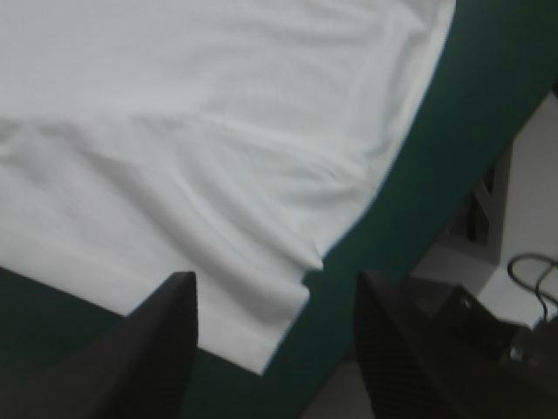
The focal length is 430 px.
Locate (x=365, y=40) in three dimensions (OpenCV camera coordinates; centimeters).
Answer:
(6.7, -10.9, 32.1)

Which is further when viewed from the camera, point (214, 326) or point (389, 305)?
point (214, 326)

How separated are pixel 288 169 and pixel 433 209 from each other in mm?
114

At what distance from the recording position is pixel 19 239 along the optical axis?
0.23 meters

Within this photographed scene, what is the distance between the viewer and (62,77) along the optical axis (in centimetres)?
25.9

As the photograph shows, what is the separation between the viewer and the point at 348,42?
31.7 cm

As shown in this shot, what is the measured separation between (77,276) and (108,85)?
0.11 m

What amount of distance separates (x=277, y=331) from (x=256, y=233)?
2.44 inches

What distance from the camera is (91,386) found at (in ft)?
0.22

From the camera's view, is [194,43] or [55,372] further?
[194,43]

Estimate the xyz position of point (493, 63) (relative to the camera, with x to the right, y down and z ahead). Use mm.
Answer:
(176, -101, 352)

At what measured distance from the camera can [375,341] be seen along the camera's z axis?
3.94 inches

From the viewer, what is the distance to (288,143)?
0.952ft

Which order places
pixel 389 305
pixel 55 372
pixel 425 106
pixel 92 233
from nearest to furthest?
pixel 55 372 → pixel 389 305 → pixel 92 233 → pixel 425 106

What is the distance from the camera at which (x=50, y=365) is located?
0.769ft

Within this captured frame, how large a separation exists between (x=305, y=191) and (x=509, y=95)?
0.643 ft

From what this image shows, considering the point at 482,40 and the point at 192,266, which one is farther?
the point at 482,40

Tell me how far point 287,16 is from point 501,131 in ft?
0.62

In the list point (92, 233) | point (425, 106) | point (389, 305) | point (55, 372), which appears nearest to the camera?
point (55, 372)

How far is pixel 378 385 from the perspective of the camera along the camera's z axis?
9.9 cm

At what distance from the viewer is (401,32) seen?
32.7 cm

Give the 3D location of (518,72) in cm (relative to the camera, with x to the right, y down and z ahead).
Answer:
(19.9, -9.5, 35.7)

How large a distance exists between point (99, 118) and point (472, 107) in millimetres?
272
